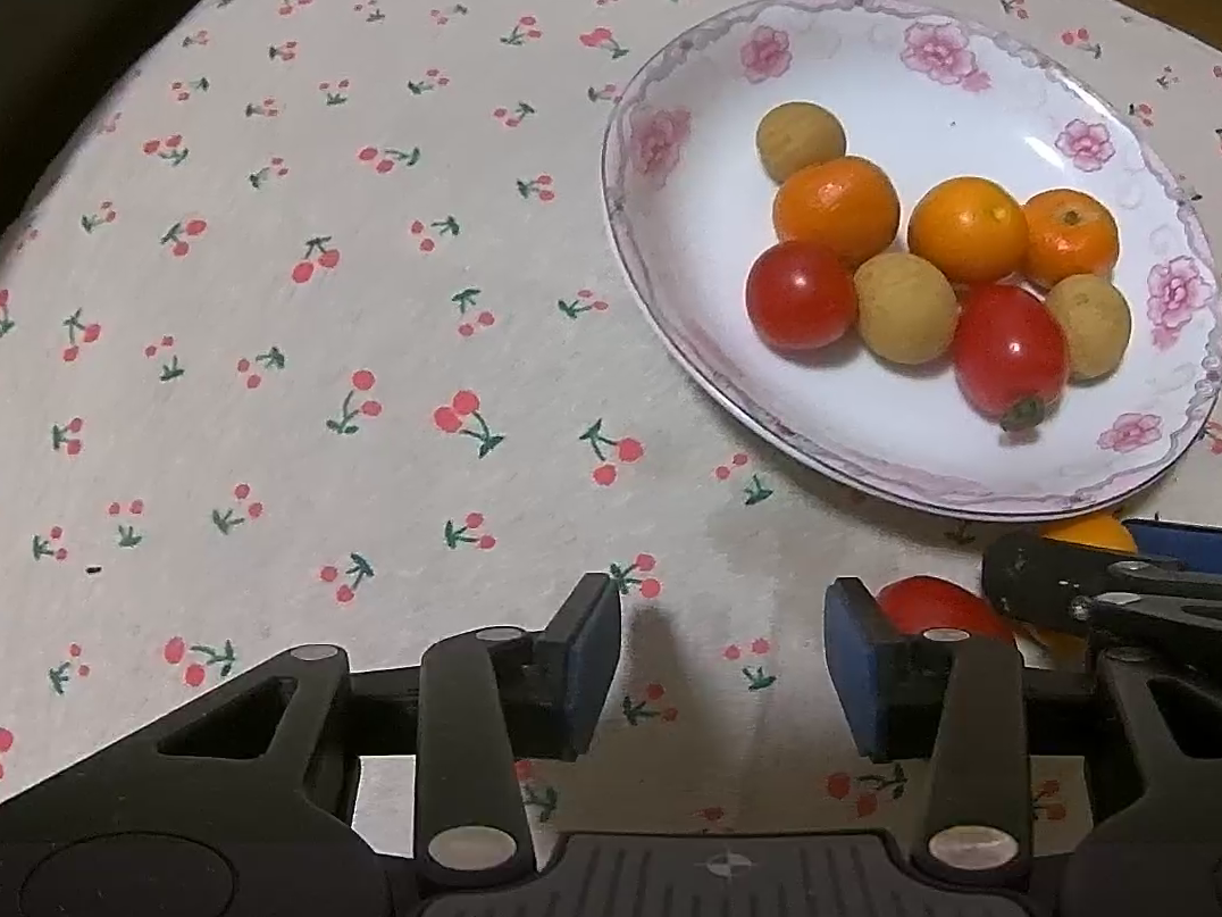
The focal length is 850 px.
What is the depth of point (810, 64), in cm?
26.5
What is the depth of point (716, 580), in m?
0.199
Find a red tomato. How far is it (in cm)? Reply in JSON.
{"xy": [796, 293], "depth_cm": 20.4}
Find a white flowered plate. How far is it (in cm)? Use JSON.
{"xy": [929, 92], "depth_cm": 27.5}
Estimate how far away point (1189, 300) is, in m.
0.230
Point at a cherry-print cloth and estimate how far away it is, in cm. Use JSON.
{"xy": [304, 355], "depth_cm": 20.6}
